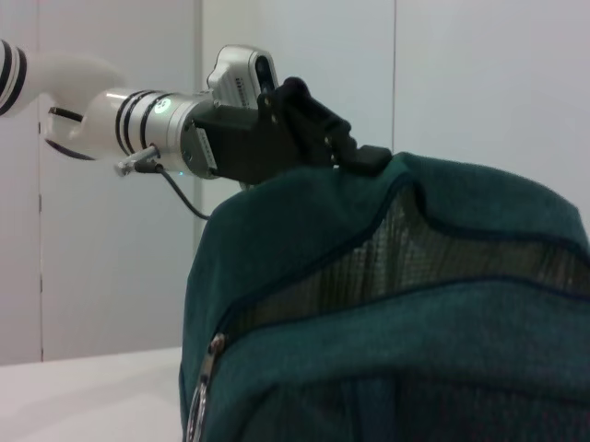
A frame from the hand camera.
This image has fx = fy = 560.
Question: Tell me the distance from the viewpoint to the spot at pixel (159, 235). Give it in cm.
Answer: 122.5 cm

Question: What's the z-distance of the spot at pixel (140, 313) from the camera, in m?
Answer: 1.232 m

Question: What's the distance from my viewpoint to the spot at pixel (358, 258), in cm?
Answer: 25.9 cm

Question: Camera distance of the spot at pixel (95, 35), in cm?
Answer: 110.9 cm

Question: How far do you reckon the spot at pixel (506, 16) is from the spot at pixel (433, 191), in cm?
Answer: 34.7 cm

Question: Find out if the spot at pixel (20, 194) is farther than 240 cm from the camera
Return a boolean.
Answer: false

